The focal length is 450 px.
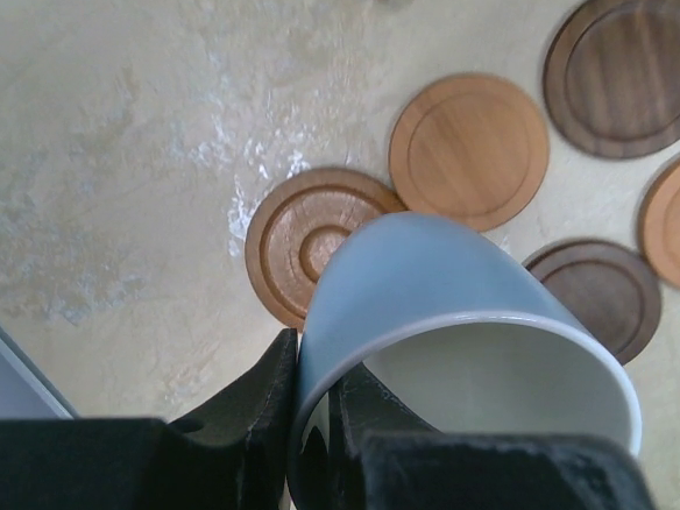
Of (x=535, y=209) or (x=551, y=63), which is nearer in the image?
(x=551, y=63)

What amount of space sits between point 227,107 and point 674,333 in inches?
12.21

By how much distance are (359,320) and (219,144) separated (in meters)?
0.215

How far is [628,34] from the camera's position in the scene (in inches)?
9.32

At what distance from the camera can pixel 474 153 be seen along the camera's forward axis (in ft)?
0.852

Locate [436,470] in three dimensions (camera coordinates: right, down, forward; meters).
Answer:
(0.007, 0.015, 0.031)

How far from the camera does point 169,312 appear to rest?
1.041 ft

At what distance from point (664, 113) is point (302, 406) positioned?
0.851 feet

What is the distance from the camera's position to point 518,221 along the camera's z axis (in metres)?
0.273

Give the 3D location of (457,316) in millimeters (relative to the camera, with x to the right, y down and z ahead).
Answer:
(23, 12, 90)

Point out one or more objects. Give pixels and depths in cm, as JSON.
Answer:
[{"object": "grooved coaster", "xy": [300, 229], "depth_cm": 28.2}]

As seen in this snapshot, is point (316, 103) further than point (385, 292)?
Yes

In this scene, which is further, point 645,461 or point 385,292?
point 645,461

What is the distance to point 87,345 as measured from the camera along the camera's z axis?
1.093 ft

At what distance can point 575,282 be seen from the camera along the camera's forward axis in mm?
272

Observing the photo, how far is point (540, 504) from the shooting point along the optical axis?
30 mm

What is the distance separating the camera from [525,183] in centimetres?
26.0

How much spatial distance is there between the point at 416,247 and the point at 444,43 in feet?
0.577
